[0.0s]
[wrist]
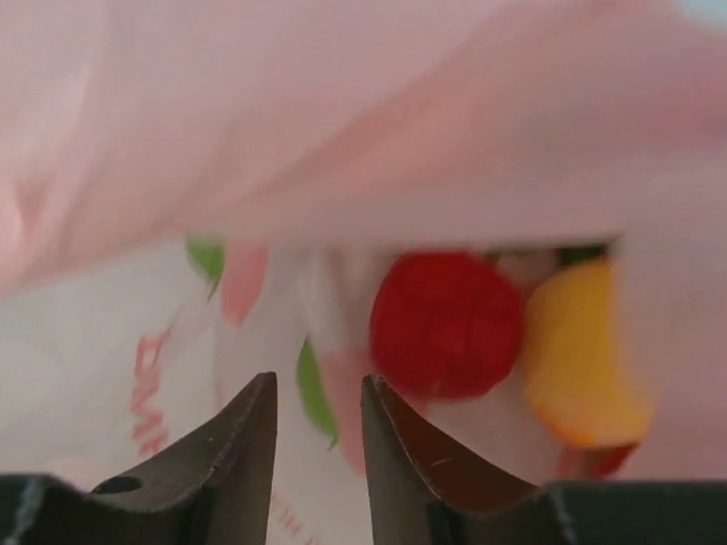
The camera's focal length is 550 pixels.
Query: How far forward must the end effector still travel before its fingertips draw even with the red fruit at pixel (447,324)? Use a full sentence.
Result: In the gripper's forward direction, the gap from the tips to the red fruit at pixel (447,324) measures 2.5 inches.
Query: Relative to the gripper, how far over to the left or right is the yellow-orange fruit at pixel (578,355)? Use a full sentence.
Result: Lining my fingers up with the yellow-orange fruit at pixel (578,355) takes a sideways move of 4.1 inches to the right.
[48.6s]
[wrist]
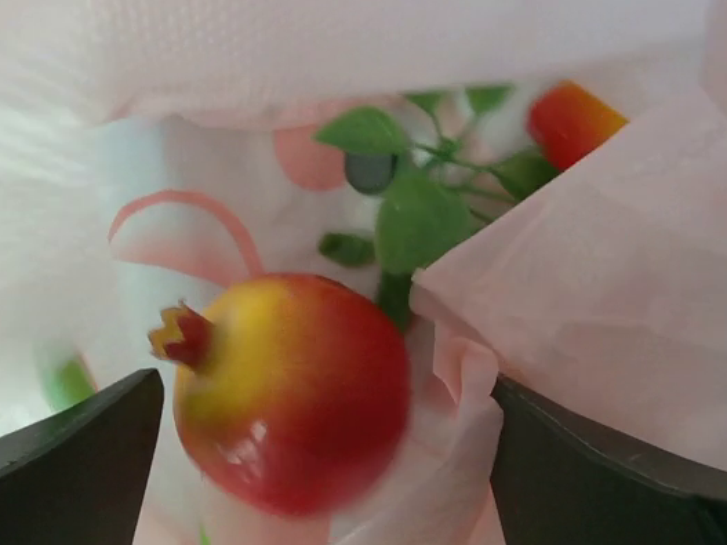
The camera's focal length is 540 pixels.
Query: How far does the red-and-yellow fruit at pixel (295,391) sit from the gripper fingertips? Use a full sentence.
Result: The distance from the fingertips to the red-and-yellow fruit at pixel (295,391) is 0.8 inches.
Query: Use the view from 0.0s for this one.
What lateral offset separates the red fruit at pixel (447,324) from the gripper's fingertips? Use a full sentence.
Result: Lining my fingers up with the red fruit at pixel (447,324) takes a sideways move of 2.1 inches to the right.
